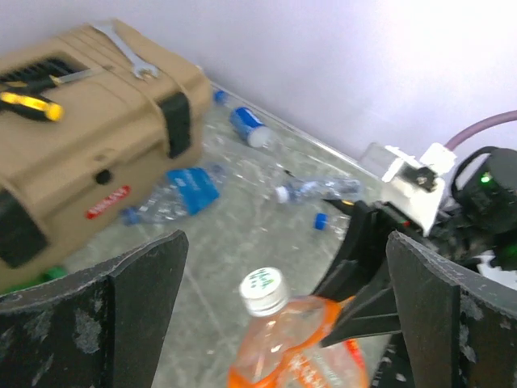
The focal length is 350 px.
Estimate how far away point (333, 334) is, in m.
0.295
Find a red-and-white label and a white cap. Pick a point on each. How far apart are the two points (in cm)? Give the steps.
Red-and-white label: at (120, 193), depth ≈ 55.6 cm
White cap: at (263, 290), depth ≈ 23.3 cm
Gap across the image ≈ 27.1 cm
Depth gap = 55.6 - 23.3 = 32.3 cm
Straight-line distance = sqrt(gap across the image^2 + depth gap^2) = sqrt(27.1^2 + 32.3^2) = 42.2 cm
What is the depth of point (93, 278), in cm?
8.9
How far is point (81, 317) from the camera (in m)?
0.077
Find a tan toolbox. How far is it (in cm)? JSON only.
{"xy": [52, 175], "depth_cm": 41.9}
